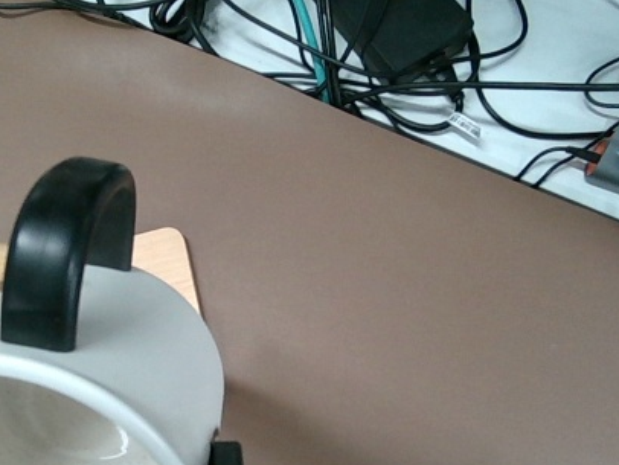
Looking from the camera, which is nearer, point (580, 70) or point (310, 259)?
point (310, 259)

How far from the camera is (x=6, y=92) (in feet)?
1.73

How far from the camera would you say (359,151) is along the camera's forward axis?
515 millimetres

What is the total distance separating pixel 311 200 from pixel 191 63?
0.561ft

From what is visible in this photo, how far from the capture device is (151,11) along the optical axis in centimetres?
54.7

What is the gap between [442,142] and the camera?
0.53 m

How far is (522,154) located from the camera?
1.728 feet

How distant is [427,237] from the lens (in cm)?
49.4

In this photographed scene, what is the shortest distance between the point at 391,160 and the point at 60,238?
418mm

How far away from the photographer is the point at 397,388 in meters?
0.46

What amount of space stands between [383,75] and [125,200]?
40.1 cm

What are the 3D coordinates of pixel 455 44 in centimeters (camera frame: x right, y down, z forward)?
(12.2, -15.8, 52.8)

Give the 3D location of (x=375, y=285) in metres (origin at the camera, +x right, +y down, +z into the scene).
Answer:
(0.052, 0.043, 0.481)

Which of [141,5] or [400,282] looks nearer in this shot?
[400,282]

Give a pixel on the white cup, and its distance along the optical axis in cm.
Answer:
(121, 359), 12.8 cm

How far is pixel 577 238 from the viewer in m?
0.50

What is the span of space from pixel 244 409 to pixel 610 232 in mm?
323

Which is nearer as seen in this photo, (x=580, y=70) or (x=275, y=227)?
(x=275, y=227)
